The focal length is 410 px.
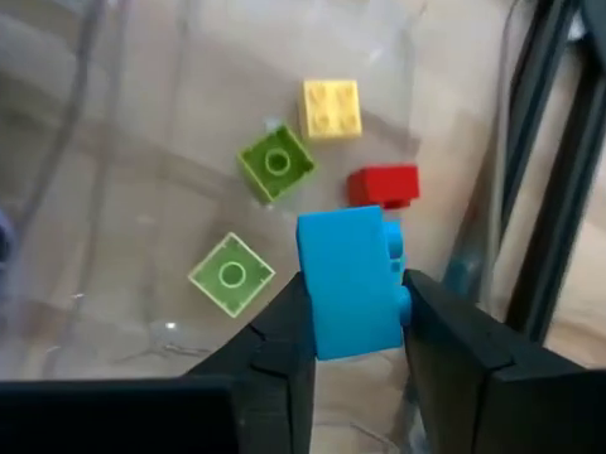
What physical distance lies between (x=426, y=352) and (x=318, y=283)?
27 mm

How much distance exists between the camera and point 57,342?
0.226 m

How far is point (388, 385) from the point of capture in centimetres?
25.8

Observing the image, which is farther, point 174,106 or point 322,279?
point 174,106

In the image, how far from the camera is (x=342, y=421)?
0.826 feet

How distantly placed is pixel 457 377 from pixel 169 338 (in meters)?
0.199

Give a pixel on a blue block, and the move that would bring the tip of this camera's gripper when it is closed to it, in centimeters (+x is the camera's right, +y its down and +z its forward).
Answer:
(349, 284), offset (-0.7, -0.6, -1.8)

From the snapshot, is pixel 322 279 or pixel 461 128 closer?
pixel 322 279

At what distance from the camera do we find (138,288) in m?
0.234

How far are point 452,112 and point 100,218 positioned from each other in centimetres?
23.1

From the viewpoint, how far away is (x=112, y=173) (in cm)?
23.5

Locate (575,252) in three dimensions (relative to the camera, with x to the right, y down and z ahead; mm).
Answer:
(201, 19, 292)

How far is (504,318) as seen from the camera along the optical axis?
273mm

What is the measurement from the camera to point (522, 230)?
0.280m

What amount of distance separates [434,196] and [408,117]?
2.17 inches

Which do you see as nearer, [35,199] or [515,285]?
[35,199]

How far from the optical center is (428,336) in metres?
0.080

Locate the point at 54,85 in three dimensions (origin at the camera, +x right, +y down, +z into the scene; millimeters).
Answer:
(-135, -77, 231)
